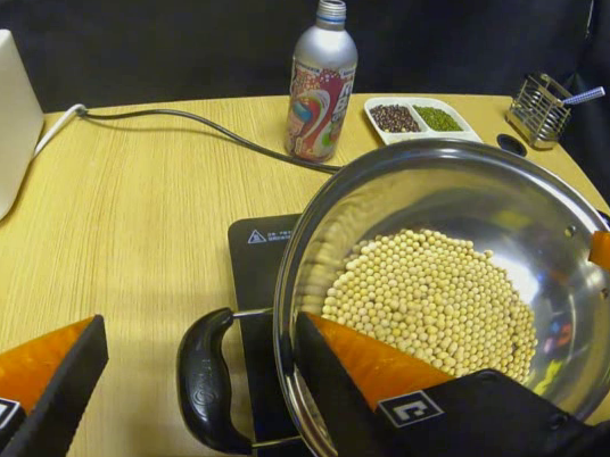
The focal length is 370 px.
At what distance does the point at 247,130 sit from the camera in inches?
14.83

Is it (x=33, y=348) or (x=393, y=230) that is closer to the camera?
(x=33, y=348)

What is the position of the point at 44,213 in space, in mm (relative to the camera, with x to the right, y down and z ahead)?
(-231, -8, 267)

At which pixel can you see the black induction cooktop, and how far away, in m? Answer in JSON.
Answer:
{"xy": [262, 252], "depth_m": 0.241}

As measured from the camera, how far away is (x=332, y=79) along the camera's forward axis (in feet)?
0.891

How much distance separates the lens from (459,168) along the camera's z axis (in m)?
0.240

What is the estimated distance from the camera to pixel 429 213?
26.2 centimetres

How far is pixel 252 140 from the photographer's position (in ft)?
1.206

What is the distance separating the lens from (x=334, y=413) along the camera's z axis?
0.108 m

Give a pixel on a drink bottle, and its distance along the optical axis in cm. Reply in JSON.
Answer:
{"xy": [322, 82], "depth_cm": 27.4}

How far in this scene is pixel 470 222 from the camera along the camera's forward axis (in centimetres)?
26.6

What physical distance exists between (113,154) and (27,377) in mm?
309

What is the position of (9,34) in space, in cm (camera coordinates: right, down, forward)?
(-28.8, -21.7, 22.4)

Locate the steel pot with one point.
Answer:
(552, 237)

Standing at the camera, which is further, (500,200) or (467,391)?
(500,200)

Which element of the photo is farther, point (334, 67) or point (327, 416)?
point (334, 67)

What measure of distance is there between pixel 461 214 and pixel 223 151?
0.768 ft

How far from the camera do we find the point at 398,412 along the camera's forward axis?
3.22 inches

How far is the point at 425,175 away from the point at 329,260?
9.3cm
